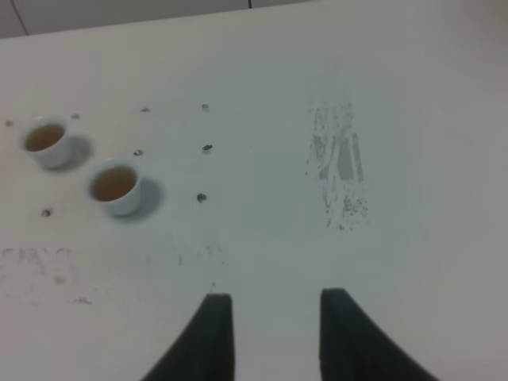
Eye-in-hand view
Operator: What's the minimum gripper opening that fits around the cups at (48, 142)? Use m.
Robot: Approximately 0.047 m.
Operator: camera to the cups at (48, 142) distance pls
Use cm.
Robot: Approximately 51.2 cm.
